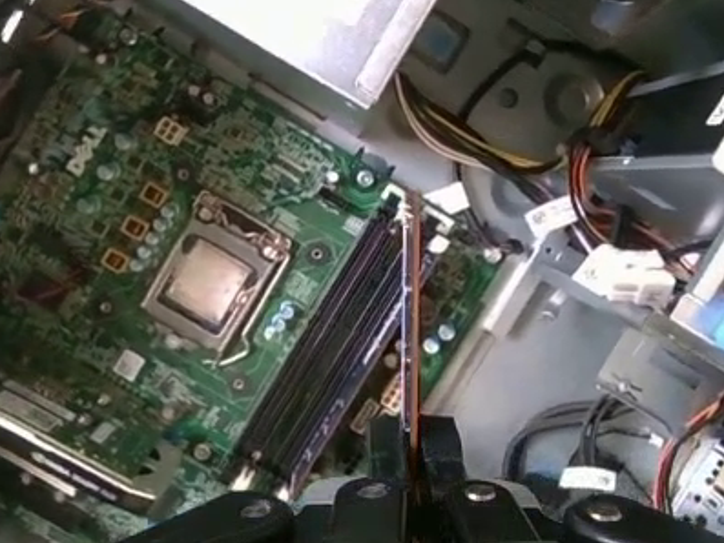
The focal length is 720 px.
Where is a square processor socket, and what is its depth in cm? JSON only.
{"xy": [219, 270], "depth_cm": 34.6}
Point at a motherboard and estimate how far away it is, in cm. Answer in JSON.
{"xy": [175, 250], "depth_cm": 34.5}
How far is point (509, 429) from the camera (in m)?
0.38
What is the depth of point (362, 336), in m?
0.35
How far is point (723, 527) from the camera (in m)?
0.34
